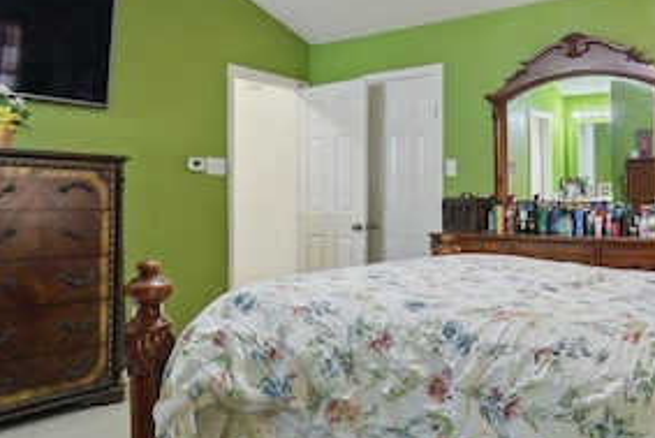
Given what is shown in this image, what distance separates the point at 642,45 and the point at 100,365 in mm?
3695

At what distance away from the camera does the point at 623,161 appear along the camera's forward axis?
388 centimetres

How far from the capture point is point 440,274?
2.00 m

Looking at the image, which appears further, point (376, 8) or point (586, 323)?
point (376, 8)

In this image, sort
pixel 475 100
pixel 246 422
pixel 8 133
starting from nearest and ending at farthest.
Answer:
pixel 246 422, pixel 8 133, pixel 475 100

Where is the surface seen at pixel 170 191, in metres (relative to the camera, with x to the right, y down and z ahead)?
(-1.06, -0.20, 4.42)

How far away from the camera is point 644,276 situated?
214 cm

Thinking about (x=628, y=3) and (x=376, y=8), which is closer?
(x=628, y=3)

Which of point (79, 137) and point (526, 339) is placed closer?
point (526, 339)

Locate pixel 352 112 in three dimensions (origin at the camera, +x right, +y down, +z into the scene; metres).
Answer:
(0.22, -0.85, 5.01)

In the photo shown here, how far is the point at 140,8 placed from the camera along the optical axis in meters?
4.20

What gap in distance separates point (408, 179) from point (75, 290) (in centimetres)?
254

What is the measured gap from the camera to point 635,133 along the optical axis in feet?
12.6

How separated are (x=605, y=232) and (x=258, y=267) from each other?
302 cm

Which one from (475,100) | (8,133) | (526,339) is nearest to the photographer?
(526,339)

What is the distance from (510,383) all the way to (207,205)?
12.1 ft

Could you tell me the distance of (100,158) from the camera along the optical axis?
3.48 metres

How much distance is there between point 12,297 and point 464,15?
3421 millimetres

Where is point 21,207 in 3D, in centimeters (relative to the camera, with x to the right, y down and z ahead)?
(-146, -6, 318)

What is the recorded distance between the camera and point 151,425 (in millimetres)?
1739

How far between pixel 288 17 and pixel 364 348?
4.19m

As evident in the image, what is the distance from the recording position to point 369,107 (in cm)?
500

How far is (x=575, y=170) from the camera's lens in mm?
4077
